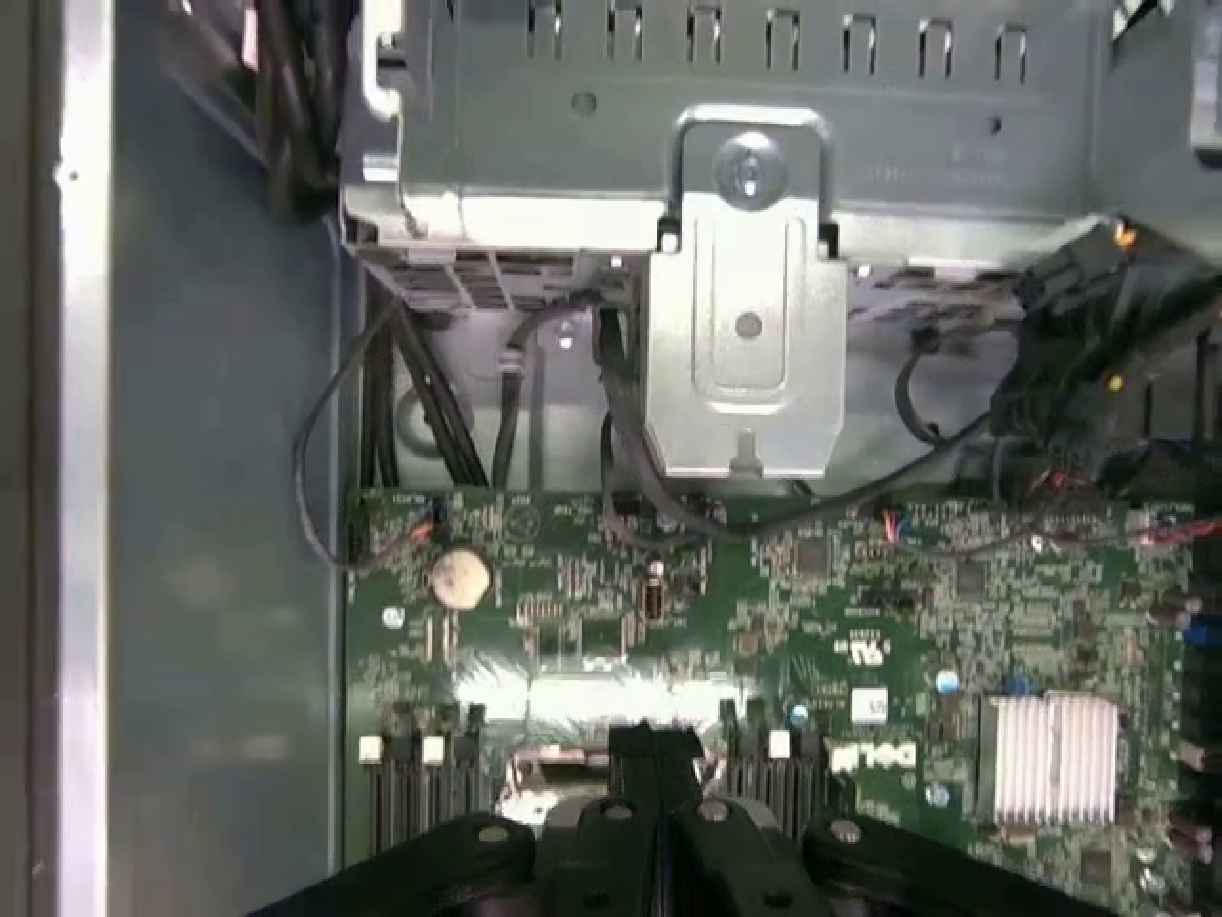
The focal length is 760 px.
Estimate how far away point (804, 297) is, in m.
0.184
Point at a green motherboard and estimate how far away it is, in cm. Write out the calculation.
Location: (919, 663)
Edges: (345, 668), (1176, 726)
Span in the image = sqrt((1176 - 345)^2 + (726 - 668)^2) = 833 px
True span ≈ 30.4 cm
Distance from the camera = focal length * true span / span in the image = 760 * 30.4 / 833 = 27.7 cm
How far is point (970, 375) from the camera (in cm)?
28.6
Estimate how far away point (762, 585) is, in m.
0.269
